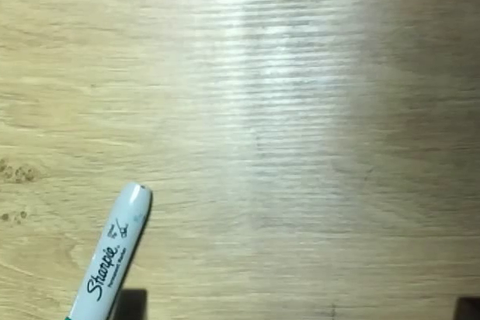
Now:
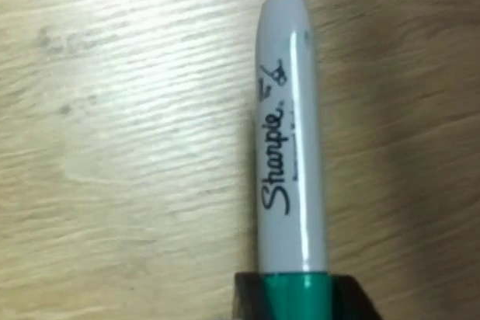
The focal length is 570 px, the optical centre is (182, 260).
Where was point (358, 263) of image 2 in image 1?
out of view
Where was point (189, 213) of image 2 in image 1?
[67, 306]
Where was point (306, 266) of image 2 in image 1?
moved
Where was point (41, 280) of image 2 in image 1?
out of view
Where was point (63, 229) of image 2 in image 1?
out of view
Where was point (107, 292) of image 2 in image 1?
out of view
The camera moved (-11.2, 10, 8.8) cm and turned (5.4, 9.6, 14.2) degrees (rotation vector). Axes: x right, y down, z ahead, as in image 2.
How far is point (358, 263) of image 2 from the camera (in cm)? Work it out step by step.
In image 1: out of view, so can't triangulate
Depth ≈ 23.0 cm
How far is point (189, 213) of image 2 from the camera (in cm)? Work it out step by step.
In image 1: (67, 306)
Lens distortion: small
Without the rotation = (67, 306) rotated by (-5.4, -9.6, -14.2) degrees = (-15, 405)
Parallax in x = -15 − 189 = -204 px
Pixels from centre = -15 − 182 = -197 px
Depth = (focal length × move right − pixels from centre × move ahead) ÷ parallax = (570 × (-11.2) − (-197) × 8.8) ÷ (-204) = (-6384 − (-1733.6)) ÷ (-204) = -4650.4 ÷ (-204) = 22.8 cm
